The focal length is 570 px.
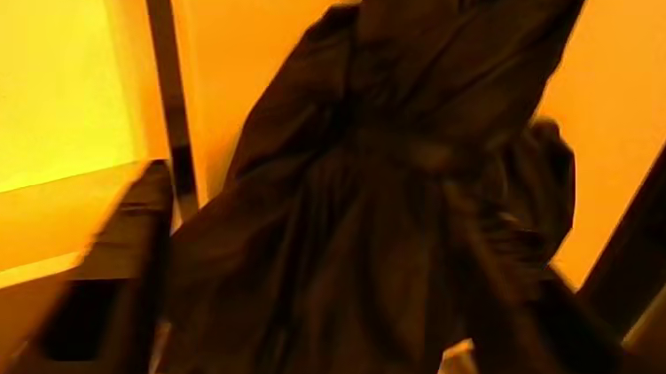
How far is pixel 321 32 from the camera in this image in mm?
194

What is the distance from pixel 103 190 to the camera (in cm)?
33.6

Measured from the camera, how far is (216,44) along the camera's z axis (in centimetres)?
19.3

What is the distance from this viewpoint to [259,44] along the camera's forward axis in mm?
197

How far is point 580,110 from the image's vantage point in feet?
1.082
